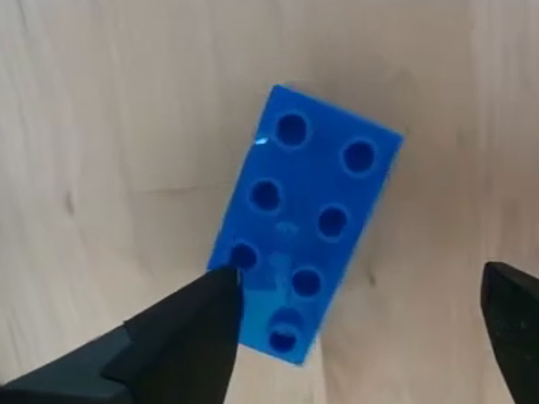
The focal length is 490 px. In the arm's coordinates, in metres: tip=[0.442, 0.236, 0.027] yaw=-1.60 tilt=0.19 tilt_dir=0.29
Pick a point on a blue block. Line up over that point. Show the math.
Blue block: pixel (309, 219)
Going straight down, the gripper lands at: (362, 266)
Offset right in the image ≈ -0.012 m
Offset up in the image ≈ 0.017 m
Image right, in the arm's axes = (cos(yaw), sin(yaw)) = (cos(-1.60), sin(-1.60)) = (-0.029, -1.000)
Image up, in the arm's axes = (-sin(yaw), cos(yaw)) = (1.000, -0.029)
Move = offset right × image right + offset up × image up = -0.012 × (-0.029, -1.000) + 0.017 × (1.000, -0.029) = (0.017, 0.012) m
Target = tip + move = (0.442, 0.236) + (0.017, 0.012) = (0.459, 0.248) m
Distance to move = √(0.017² + 0.012²) = 0.021 m
Lined up to begin with (within 0.02 m)? 0.021 ≥ 0.02, so no
